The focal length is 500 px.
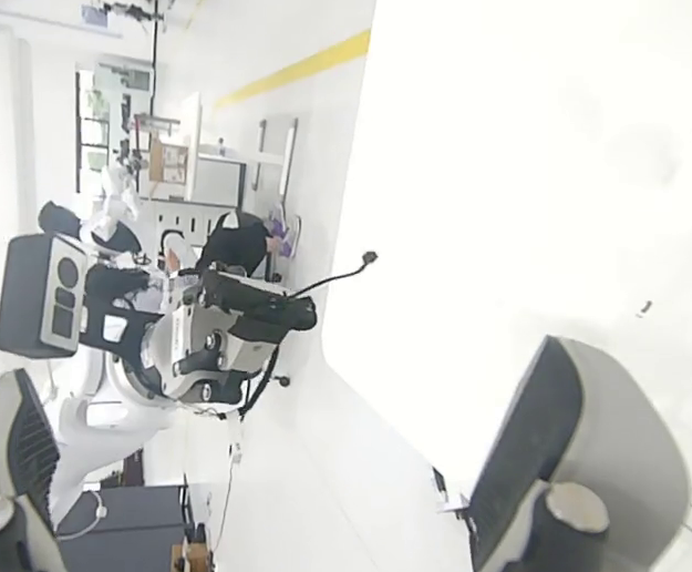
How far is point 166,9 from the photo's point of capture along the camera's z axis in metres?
6.19

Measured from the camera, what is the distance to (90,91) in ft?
20.14

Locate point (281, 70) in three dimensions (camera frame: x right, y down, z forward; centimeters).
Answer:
(-44.7, -136.0, 328.7)

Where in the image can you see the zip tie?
[351,269]

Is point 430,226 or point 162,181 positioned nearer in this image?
point 430,226

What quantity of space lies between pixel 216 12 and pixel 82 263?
5.50 meters

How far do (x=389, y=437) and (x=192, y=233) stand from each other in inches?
98.80

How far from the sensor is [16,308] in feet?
0.79

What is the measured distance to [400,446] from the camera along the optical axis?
5.768 ft

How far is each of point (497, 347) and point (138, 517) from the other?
14.896 ft

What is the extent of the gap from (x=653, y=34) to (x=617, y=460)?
36.6 cm

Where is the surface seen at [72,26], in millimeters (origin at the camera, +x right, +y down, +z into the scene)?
(-3533, -3286, 6177)

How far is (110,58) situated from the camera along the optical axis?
6345mm

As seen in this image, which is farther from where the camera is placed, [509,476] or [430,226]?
[430,226]

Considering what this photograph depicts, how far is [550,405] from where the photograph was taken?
0.09m

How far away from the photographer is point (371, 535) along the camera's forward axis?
1884 mm

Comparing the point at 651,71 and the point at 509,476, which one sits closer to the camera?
the point at 509,476

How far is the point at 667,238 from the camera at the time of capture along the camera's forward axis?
337 millimetres
